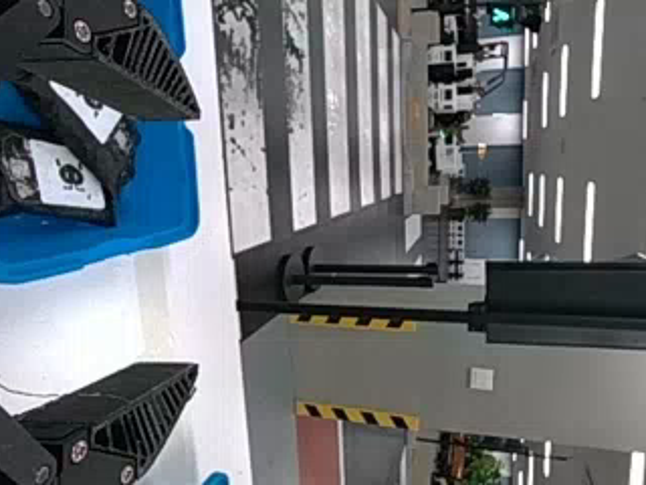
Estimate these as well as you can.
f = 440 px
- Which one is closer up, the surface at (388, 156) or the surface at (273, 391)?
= surface at (273, 391)
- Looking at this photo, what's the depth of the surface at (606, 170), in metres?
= 5.09
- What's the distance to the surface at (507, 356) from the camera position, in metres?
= 2.33
